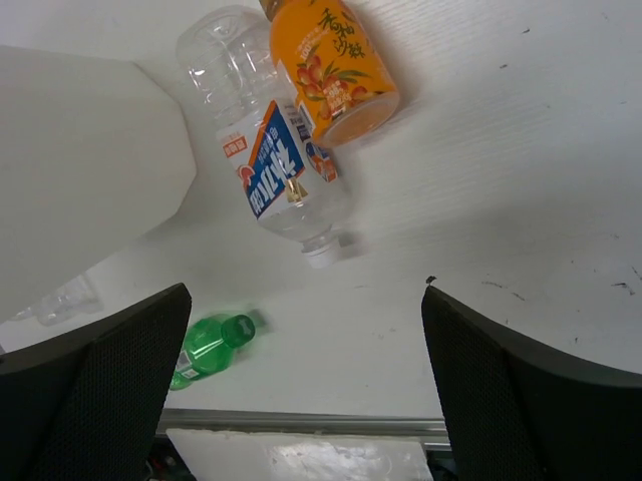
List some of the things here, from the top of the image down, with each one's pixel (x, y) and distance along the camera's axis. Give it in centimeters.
1. orange plastic bottle: [332, 71], 22.9 cm
2. clear plastic bottle: [292, 188], 27.7 cm
3. green plastic bottle: [210, 345], 41.4 cm

